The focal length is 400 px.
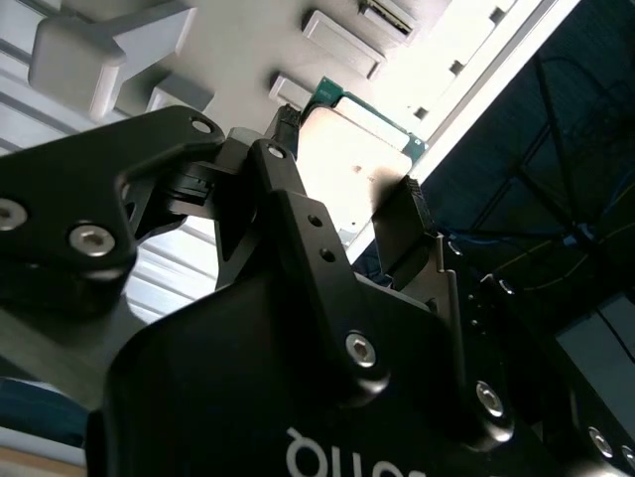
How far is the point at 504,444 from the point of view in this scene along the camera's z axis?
78 millimetres

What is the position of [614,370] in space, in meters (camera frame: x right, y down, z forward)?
(0.819, 0.364, 1.063)

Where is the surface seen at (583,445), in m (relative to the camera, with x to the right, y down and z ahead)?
(0.057, 0.044, 0.082)

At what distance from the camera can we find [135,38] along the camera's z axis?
18.3 centimetres

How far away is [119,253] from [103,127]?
1.53 inches

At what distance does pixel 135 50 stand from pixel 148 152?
5.30 inches

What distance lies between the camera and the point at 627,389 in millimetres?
1039

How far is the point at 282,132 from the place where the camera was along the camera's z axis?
0.131m

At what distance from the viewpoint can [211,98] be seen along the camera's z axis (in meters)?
0.291

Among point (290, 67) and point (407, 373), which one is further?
point (290, 67)

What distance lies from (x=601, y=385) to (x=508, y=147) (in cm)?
72.7

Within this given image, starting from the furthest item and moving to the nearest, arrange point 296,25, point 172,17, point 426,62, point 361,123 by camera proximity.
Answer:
point 426,62 → point 296,25 → point 172,17 → point 361,123

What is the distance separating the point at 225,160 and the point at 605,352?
1.324 meters

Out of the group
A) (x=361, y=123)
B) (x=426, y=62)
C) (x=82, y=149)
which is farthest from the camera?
(x=426, y=62)

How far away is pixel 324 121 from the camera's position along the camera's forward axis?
5.44 inches

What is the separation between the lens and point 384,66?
275 mm

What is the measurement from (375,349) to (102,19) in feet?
0.976

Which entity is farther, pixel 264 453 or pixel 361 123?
pixel 361 123

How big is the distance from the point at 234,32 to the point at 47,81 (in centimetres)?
14.9

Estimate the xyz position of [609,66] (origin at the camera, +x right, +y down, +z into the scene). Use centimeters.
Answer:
(80.6, -46.8, 106.3)

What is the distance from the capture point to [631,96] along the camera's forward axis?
1111mm

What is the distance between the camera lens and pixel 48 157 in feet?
0.238

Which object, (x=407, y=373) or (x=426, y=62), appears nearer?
(x=407, y=373)
